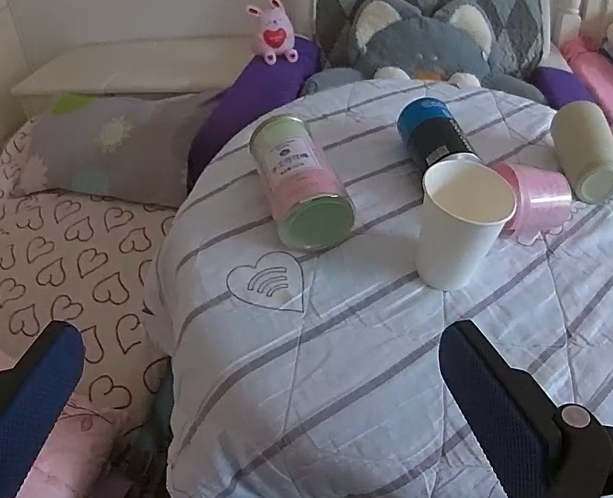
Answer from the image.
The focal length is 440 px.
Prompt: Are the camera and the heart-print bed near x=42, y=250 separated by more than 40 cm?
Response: yes

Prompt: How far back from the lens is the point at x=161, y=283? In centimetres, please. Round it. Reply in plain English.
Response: The point at x=161, y=283 has a depth from the camera of 41 cm.

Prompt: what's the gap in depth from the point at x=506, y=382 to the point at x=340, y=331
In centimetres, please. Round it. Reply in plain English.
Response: Subtracting the depth of the point at x=506, y=382 from that of the point at x=340, y=331 gives 23 cm.

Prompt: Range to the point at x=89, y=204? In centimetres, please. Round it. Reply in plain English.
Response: The estimated depth of the point at x=89, y=204 from the camera is 107 cm.

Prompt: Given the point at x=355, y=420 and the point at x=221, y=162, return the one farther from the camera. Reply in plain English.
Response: As for the point at x=355, y=420 and the point at x=221, y=162, the farther away is the point at x=221, y=162.

